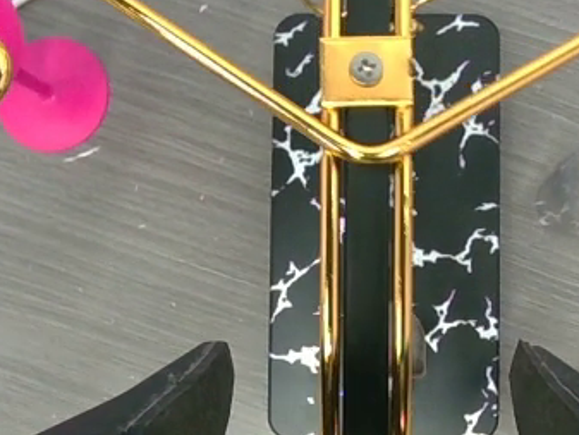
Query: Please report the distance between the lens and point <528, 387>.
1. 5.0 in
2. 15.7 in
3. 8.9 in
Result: 1.
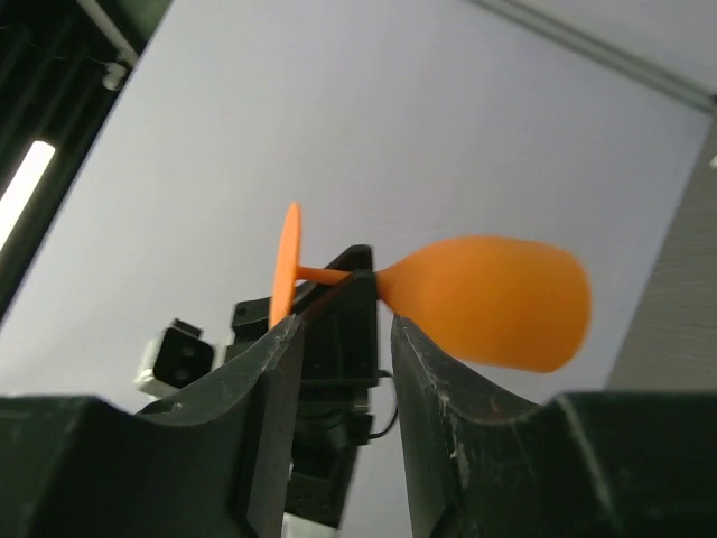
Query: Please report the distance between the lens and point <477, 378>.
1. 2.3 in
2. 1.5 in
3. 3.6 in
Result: 3.
